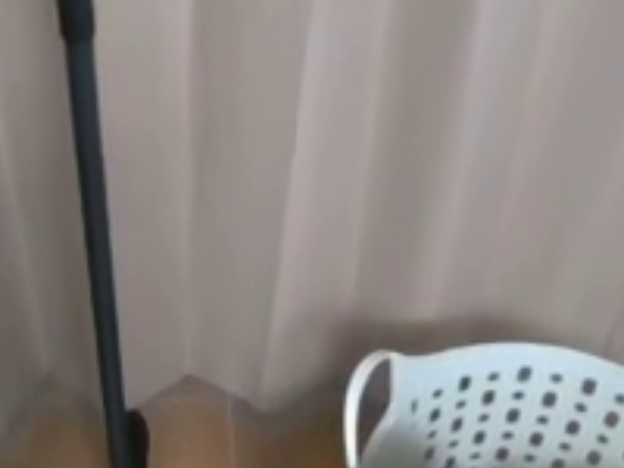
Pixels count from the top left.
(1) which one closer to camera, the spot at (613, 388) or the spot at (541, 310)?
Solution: The spot at (613, 388) and the spot at (541, 310) differ in depth, and the closer of them is the spot at (613, 388).
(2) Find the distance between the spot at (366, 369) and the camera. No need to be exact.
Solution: The image puts the spot at (366, 369) at a depth of 38 in.
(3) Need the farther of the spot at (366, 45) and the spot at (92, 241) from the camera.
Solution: In this photo, of the spot at (366, 45) and the spot at (92, 241), the more distant one is the spot at (366, 45).
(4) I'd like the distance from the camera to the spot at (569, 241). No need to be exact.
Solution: The camera is separated from the spot at (569, 241) by 50 in.
